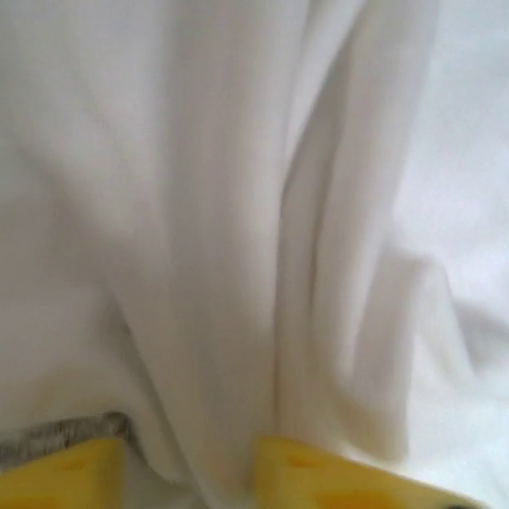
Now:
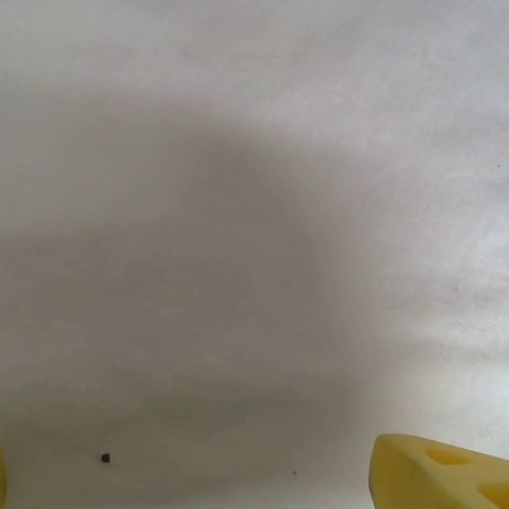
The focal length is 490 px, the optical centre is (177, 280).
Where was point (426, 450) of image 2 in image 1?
on the gripper
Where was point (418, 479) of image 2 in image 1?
on the gripper
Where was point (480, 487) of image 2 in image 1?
on the gripper
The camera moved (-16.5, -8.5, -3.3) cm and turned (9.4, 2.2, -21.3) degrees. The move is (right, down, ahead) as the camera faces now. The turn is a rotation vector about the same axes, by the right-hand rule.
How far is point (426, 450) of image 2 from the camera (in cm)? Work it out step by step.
In image 1: it moves with the camera, so can't triangulate
Depth by eye: about 8.1 cm
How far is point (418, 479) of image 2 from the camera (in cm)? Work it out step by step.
In image 1: it moves with the camera, so can't triangulate
Depth by eye: about 7.5 cm
